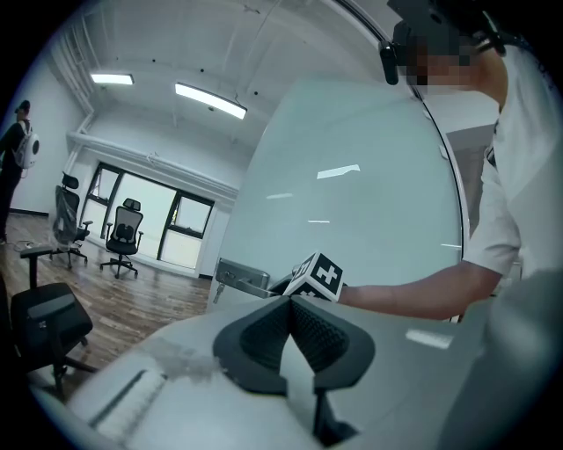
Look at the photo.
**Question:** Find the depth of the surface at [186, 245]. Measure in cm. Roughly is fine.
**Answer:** 247

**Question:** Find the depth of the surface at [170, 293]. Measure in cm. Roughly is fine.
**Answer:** 145

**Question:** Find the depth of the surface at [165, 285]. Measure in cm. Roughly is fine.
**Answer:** 159

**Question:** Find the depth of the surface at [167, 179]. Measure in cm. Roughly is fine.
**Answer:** 217

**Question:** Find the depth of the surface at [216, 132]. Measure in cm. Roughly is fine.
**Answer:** 246

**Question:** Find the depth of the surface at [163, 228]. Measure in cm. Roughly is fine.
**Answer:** 221

